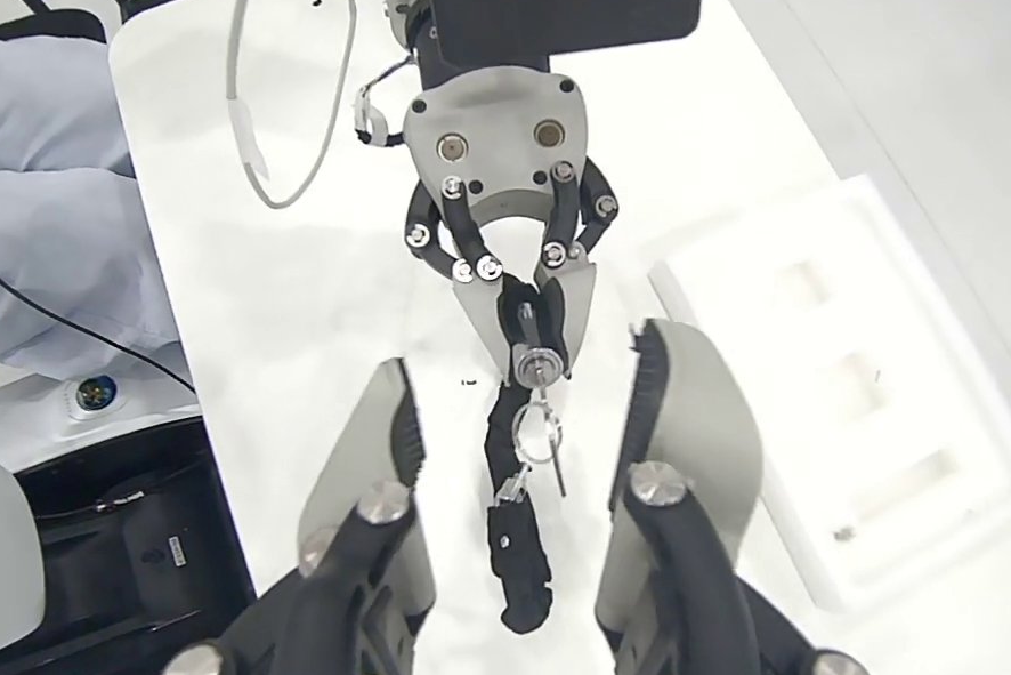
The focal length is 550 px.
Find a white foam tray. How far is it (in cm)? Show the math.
Location: (897, 447)
Edge pixels: (759, 210), (944, 567)
Span in the image = √((944 − 759)² + (567 − 210)²) = 402 px
Physical span ≈ 31.3 cm
Distance = focal length × physical span / span in the image = 550 × 31.3 / 402 = 42.8 cm
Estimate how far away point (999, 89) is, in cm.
125.8
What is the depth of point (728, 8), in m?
0.535
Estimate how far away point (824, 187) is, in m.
0.494
